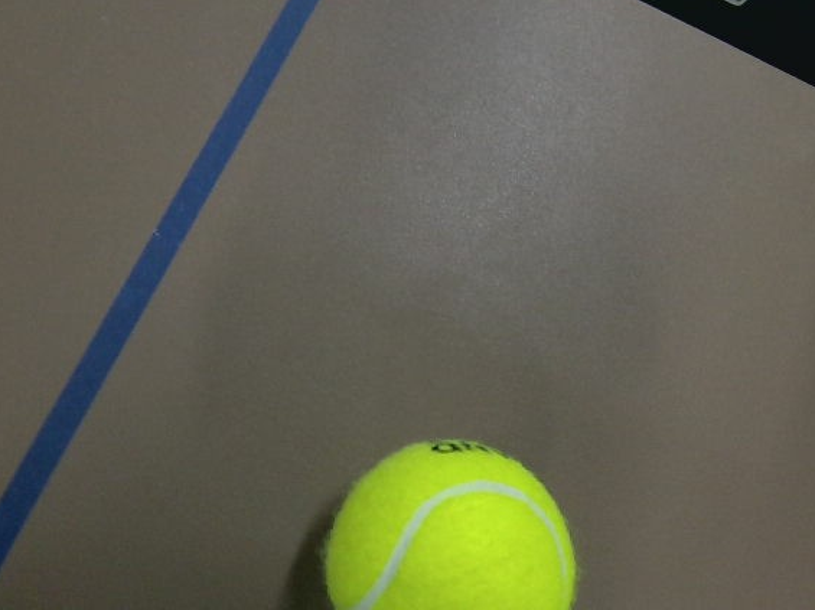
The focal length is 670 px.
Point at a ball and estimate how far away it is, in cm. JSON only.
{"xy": [447, 527], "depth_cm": 16.6}
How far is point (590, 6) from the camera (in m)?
0.27
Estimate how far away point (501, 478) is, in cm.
17.7
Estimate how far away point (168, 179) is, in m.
0.23
